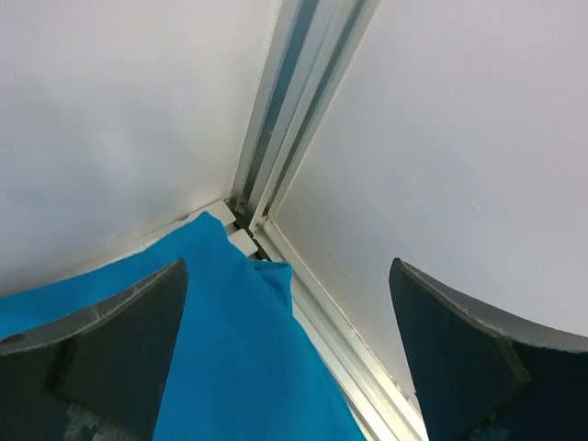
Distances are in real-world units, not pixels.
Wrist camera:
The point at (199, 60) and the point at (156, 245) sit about 13.1 centimeters from each other.
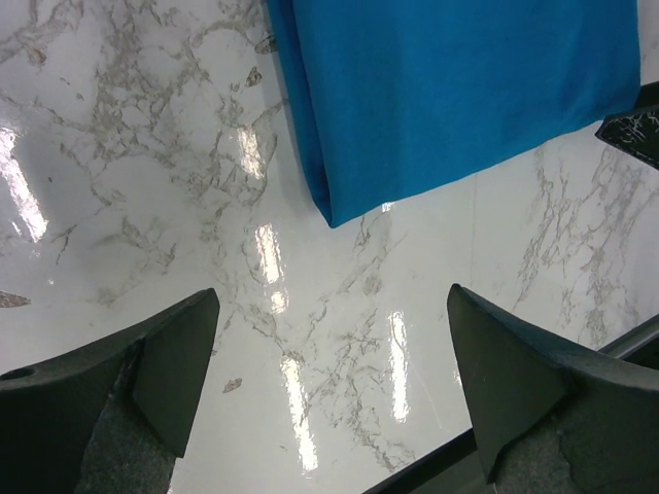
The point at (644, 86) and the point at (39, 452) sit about 33.3 centimeters from each other.
